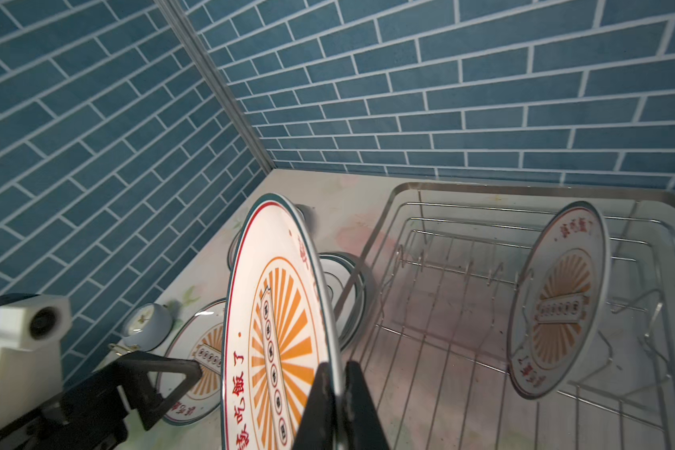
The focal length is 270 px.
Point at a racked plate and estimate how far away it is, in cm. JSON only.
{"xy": [559, 297], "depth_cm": 26.2}
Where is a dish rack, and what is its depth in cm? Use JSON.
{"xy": [453, 237], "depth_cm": 46.7}
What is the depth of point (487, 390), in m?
0.315
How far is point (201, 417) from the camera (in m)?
0.407
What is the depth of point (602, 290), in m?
0.196
